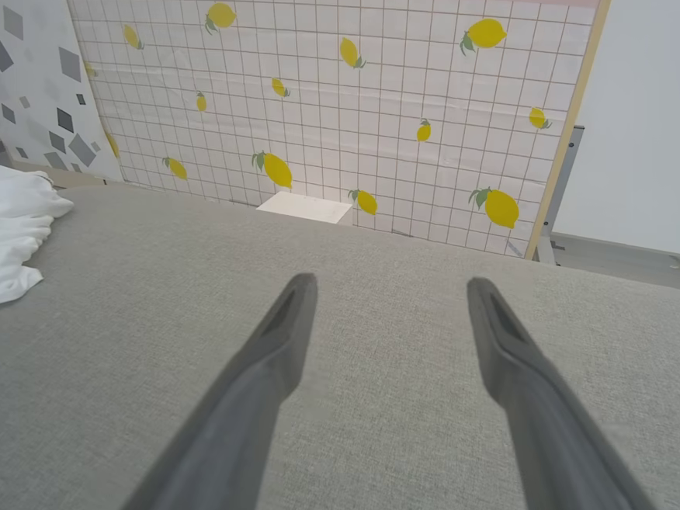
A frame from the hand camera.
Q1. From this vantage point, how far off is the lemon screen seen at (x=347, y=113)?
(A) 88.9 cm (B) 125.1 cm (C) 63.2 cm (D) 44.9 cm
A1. (A)

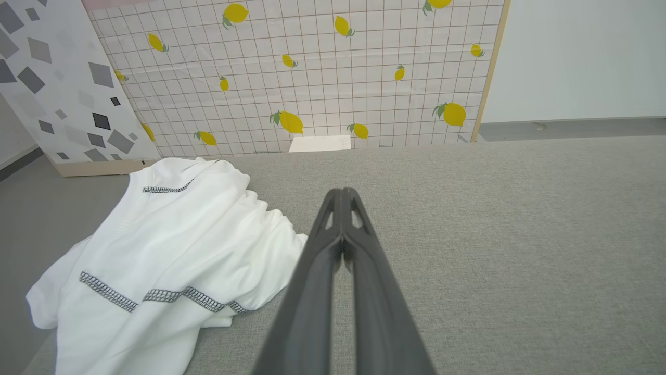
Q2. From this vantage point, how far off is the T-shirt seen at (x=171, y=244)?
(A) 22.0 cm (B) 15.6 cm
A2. (A)

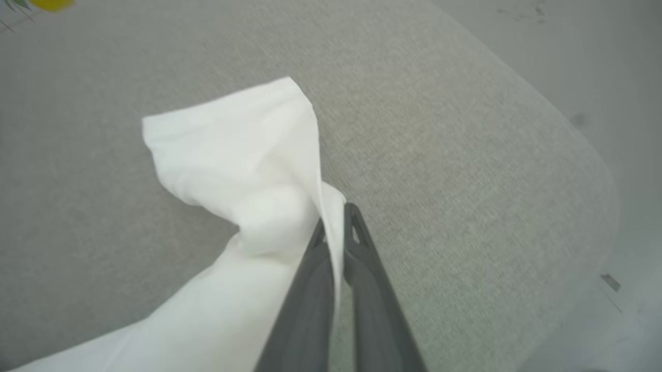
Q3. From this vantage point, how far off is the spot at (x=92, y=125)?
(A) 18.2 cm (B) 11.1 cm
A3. (A)

